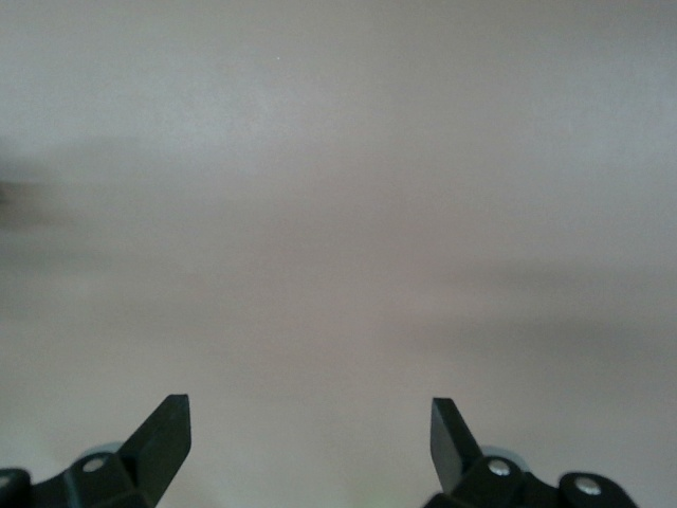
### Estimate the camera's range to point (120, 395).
0.632 m

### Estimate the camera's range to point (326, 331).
0.574 m

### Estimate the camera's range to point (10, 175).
0.568 m

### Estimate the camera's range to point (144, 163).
0.546 m

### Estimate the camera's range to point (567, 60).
0.470 m

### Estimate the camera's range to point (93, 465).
0.104 m

